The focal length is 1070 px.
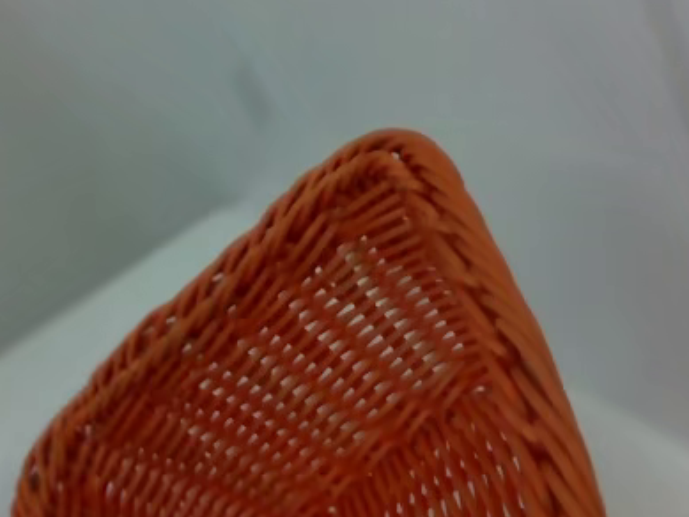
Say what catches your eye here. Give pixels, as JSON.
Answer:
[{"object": "basket", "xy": [340, 468]}]

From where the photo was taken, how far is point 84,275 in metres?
1.139

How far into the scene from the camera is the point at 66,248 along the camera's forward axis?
3.674 feet

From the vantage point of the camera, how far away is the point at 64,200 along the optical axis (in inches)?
43.44

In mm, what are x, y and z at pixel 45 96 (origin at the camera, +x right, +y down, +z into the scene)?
(-297, -161, 1061)

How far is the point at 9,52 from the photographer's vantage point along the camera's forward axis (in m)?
1.029

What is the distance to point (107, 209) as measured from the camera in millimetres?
1132

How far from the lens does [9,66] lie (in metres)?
1.032

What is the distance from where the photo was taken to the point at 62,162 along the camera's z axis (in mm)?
1090

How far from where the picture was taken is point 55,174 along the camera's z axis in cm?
108.9

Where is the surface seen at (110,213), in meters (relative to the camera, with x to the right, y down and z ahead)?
(-0.248, -0.048, 1.136)
